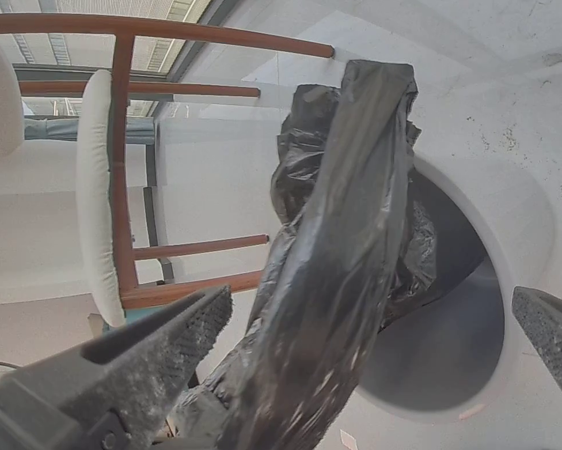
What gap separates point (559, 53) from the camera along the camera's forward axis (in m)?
0.19

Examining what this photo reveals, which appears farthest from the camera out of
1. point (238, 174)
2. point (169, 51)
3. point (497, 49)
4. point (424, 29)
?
point (169, 51)

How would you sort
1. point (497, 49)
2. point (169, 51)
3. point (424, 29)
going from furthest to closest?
point (169, 51)
point (424, 29)
point (497, 49)

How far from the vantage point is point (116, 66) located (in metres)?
0.39

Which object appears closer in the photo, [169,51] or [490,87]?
[490,87]

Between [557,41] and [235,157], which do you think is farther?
[235,157]

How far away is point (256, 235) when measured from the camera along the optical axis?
90.7cm

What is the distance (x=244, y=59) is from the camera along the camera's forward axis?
87.7 cm

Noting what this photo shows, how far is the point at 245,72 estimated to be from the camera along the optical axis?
0.88 m

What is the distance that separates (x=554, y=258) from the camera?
26.3cm

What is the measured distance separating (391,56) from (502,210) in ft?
0.98

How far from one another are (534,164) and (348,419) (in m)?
0.76

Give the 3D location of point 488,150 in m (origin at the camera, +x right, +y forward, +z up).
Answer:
(0.261, 0.308, 0.086)

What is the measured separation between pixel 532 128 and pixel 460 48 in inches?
5.98

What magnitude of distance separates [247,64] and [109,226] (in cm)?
70.0

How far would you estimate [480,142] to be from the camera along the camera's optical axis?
0.31m

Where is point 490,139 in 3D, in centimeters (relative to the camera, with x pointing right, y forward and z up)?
(26.2, 30.2, 9.9)

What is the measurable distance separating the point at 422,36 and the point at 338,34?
0.689 ft

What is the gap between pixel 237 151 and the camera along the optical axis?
99.6cm

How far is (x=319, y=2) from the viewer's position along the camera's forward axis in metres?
0.53

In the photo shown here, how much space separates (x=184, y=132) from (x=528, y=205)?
5.136ft

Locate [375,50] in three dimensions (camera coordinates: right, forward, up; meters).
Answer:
(0.150, 0.431, 0.296)

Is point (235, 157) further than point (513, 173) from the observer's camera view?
Yes
